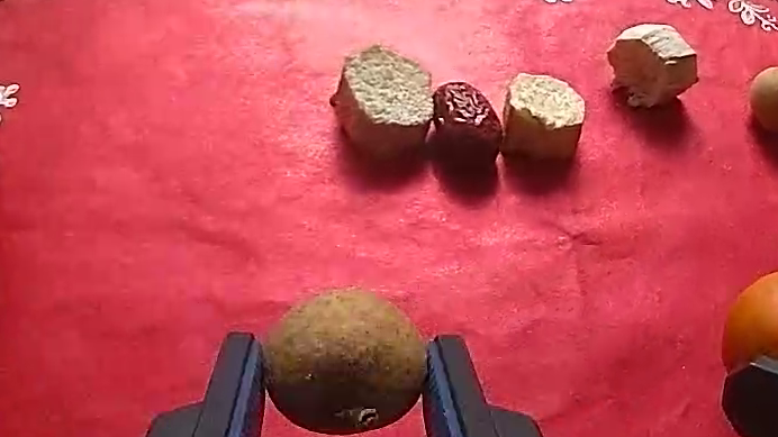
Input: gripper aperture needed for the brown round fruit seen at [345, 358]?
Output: 1.1 inches.
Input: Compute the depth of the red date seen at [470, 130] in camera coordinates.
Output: 7.9 inches.
